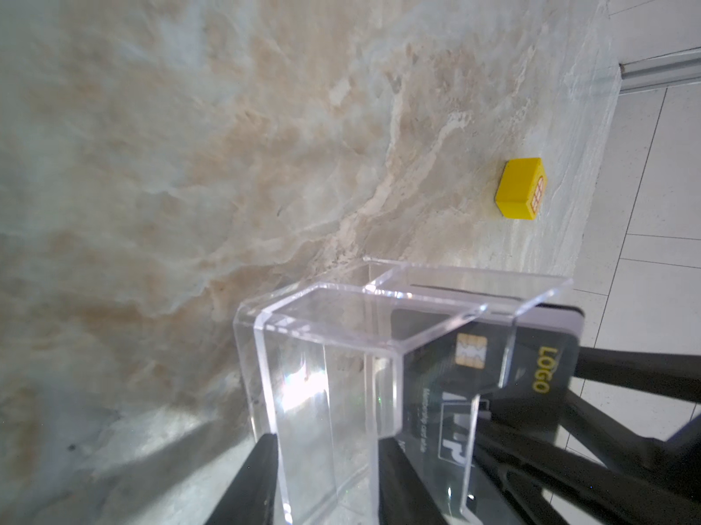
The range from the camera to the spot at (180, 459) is 3 inches.
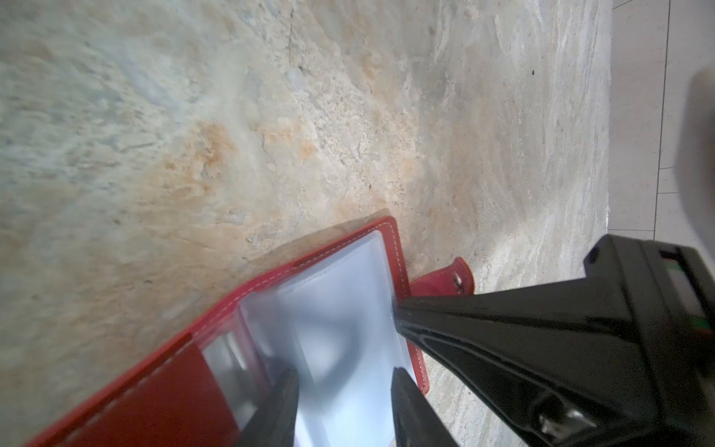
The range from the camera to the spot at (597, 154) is 14 inches.
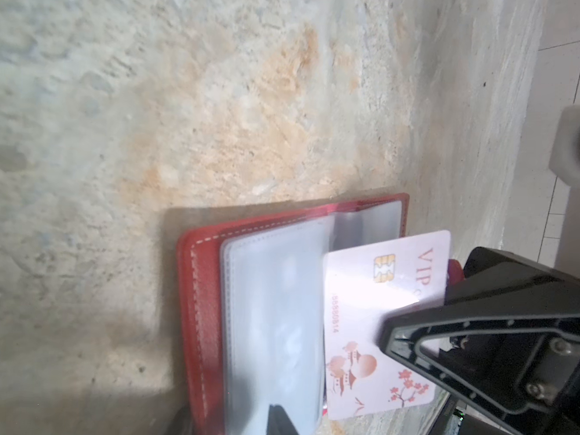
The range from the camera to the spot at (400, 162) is 8 inches.
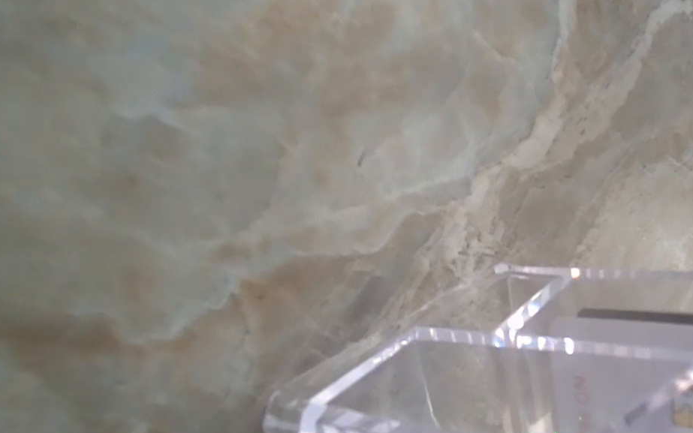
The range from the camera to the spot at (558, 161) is 5 inches.
